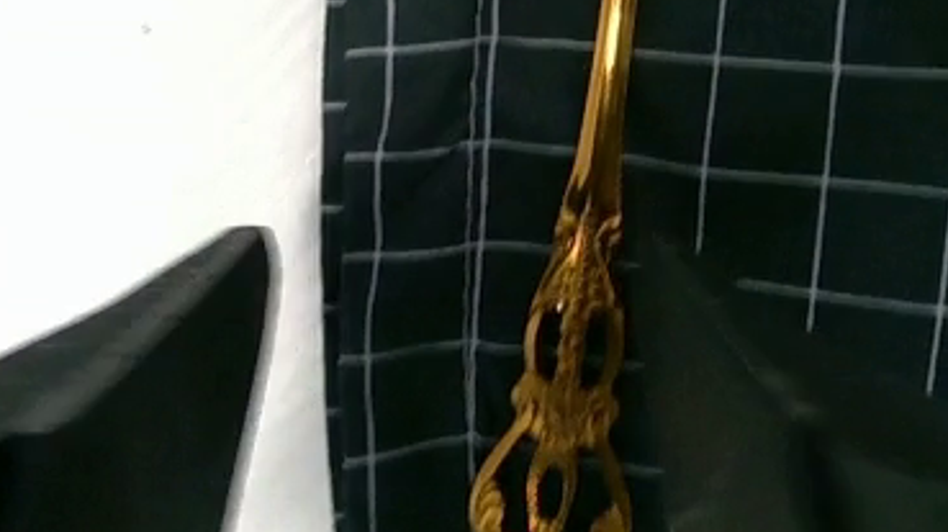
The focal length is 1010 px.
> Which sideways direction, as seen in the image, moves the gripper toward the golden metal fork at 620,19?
right
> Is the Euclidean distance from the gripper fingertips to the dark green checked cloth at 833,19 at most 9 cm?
yes
